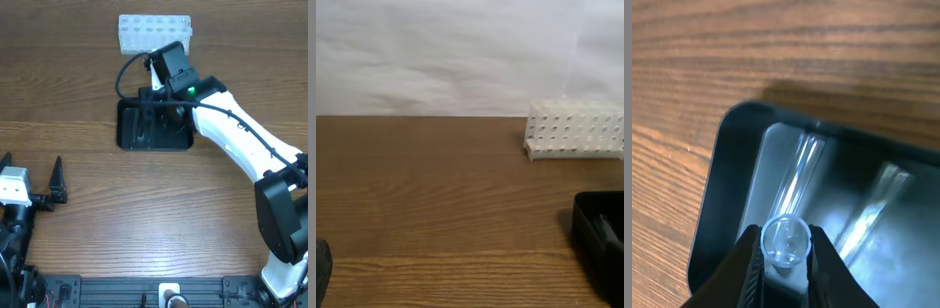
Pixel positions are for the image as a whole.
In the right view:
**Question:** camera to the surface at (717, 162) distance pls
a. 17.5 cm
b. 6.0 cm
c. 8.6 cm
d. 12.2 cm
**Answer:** a. 17.5 cm

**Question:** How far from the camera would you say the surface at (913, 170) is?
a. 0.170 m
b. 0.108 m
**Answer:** a. 0.170 m

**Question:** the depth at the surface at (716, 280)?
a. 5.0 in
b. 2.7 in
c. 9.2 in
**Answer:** b. 2.7 in

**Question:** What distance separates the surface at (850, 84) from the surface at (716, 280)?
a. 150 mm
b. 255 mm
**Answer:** a. 150 mm

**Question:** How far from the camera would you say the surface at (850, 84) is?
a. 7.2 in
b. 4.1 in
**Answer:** a. 7.2 in

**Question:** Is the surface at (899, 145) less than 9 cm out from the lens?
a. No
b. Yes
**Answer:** a. No

